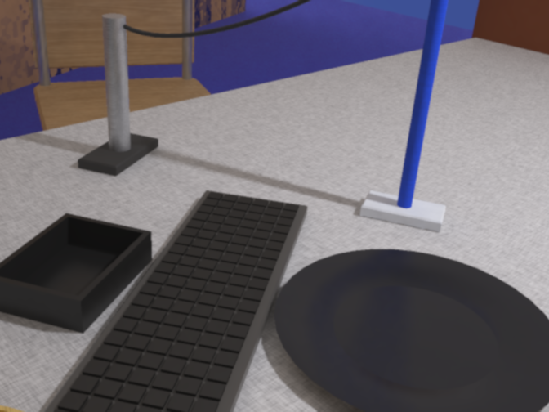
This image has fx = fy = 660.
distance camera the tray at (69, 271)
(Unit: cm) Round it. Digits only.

66

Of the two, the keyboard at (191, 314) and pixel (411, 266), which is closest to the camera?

keyboard at (191, 314)

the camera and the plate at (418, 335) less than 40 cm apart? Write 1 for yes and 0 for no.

0

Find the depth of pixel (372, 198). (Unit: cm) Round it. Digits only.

83

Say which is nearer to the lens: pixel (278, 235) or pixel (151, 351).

pixel (151, 351)

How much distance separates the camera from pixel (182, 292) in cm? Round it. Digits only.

62

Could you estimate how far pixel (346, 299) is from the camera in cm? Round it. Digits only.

64

